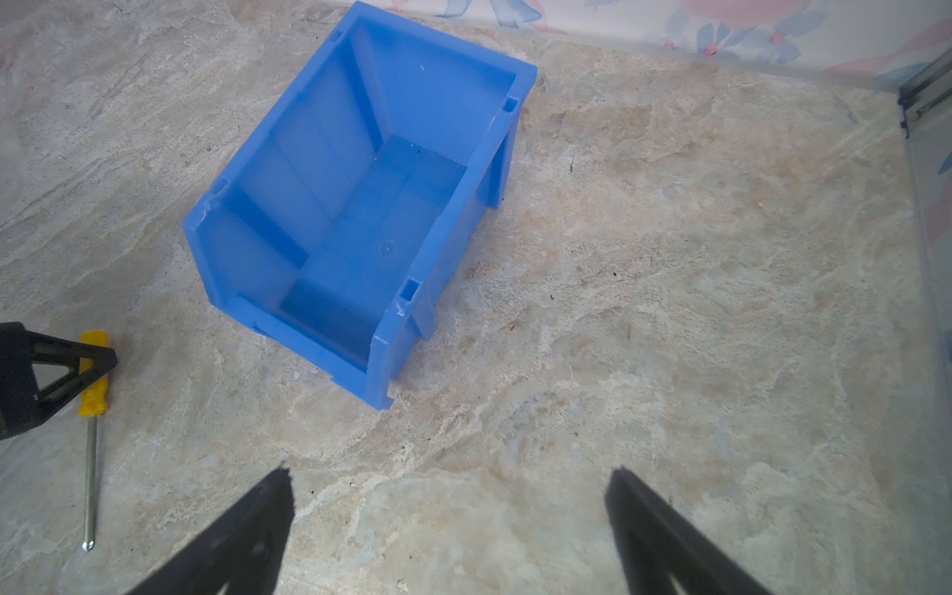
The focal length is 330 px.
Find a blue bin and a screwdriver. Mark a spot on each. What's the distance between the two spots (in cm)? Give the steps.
Blue bin: at (332, 224), depth ≈ 32.5 cm
Screwdriver: at (94, 395), depth ≈ 27.5 cm
Difference in the image plane ≈ 22.8 cm
Depth difference = 32.5 − 27.5 = 5.0 cm
Straight-line distance = √(difference in the image plane² + depth difference²) = √(22.8² + 5.0²) = 23.3 cm
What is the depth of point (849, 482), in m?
0.25
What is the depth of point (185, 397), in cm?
28.4
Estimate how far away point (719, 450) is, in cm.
25.7
